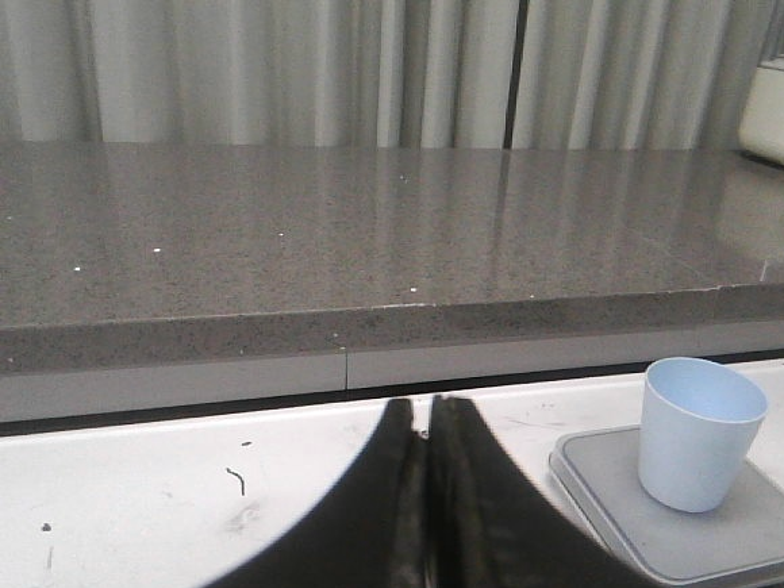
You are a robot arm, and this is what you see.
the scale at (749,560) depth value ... 0.416 m.
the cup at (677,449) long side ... 0.102 m.
